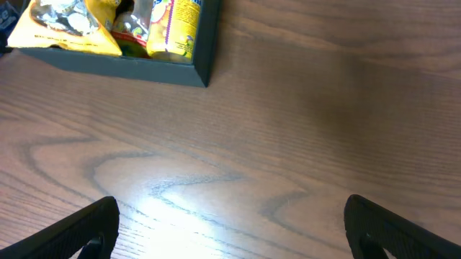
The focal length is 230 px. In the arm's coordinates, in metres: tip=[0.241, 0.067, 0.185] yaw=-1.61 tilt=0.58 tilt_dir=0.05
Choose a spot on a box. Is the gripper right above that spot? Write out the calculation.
Box: pixel (191, 74)
Spot straight below the gripper: (238, 181)
Error right in the image ≈ -0.050 m
Error up in the image ≈ 0.117 m
Image right, in the arm's axes = (cos(yaw), sin(yaw)) = (cos(-1.61), sin(-1.61)) = (-0.039, -0.999)
Image up, in the arm's axes = (-sin(yaw), cos(yaw)) = (0.999, -0.039)
Move = error right * image right + error up * image up = -0.050 * (-0.039, -0.999) + 0.117 * (0.999, -0.039) = (0.119, 0.045) m
Goal = tip + move = (0.241, 0.067) + (0.119, 0.045) = (0.360, 0.112) m
Distance to move = sqrt(0.119^2 + 0.045^2) = 0.127 m
Lined up (within 0.02 m)? 0.127 >= 0.02, so no
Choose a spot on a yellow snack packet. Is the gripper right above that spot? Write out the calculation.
Yellow snack packet: pixel (66, 24)
Spot straight below the gripper: (238, 181)
Error right in the image ≈ -0.177 m
Error up in the image ≈ 0.163 m
Image right, in the arm's axes = (cos(yaw), sin(yaw)) = (cos(-1.61), sin(-1.61)) = (-0.039, -0.999)
Image up, in the arm's axes = (-sin(yaw), cos(yaw)) = (0.999, -0.039)
Move = error right * image right + error up * image up = -0.177 * (-0.039, -0.999) + 0.163 * (0.999, -0.039) = (0.170, 0.170) m
Goal = tip + move = (0.241, 0.067) + (0.170, 0.170) = (0.411, 0.237) m
Distance to move = sqrt(0.170^2 + 0.170^2) = 0.240 m
Lined up (within 0.02 m)? 0.240 >= 0.02, so no
